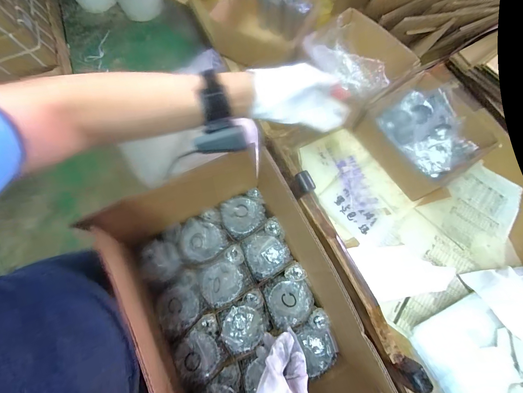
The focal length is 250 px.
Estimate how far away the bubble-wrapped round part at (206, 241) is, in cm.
60.4
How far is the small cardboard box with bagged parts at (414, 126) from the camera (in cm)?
49.9
